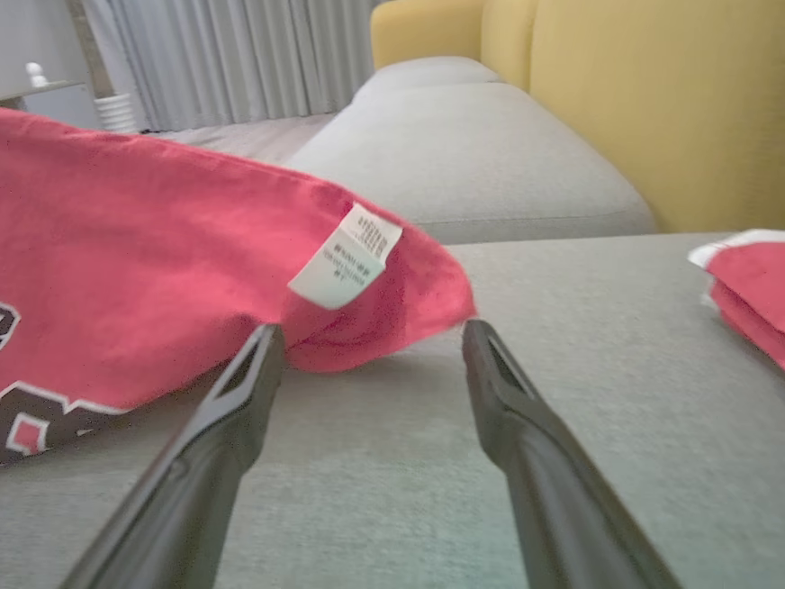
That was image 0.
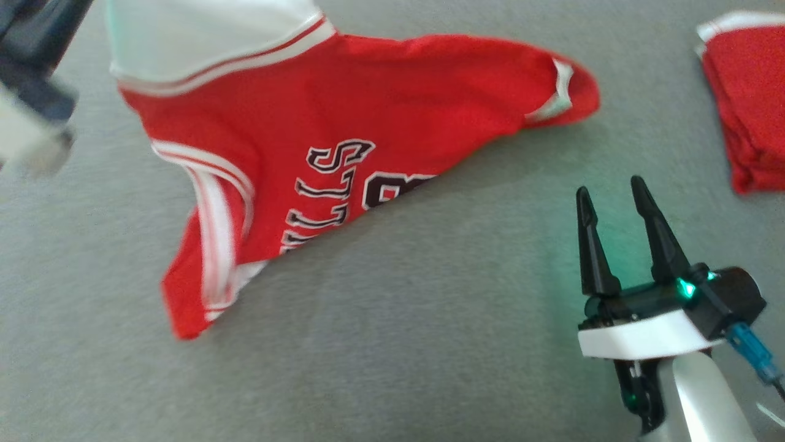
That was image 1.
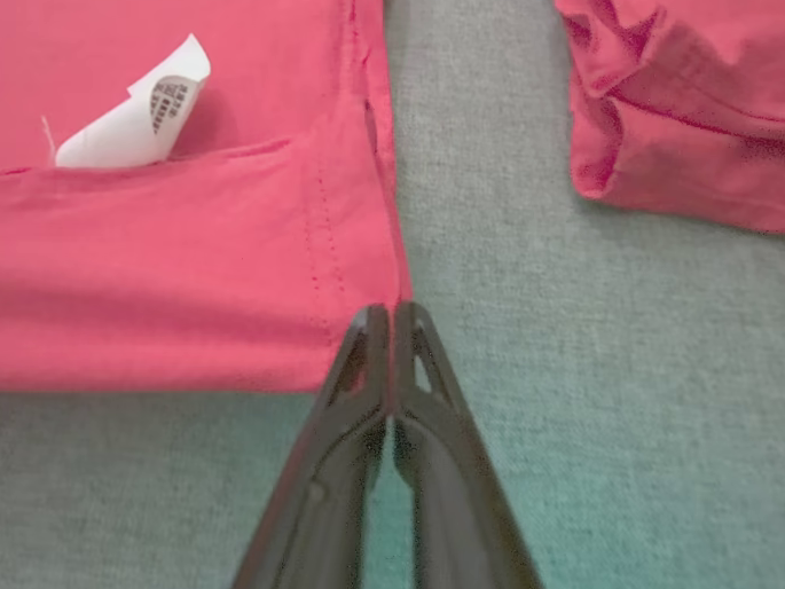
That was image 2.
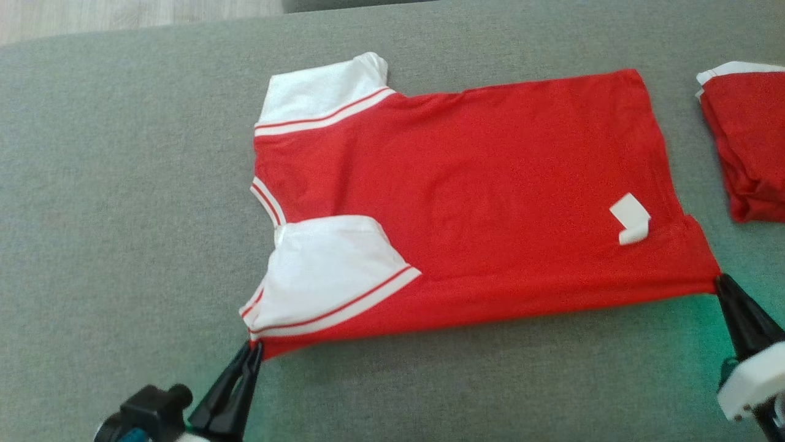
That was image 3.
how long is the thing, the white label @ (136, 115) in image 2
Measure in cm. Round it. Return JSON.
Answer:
{"answer_cm": 4}
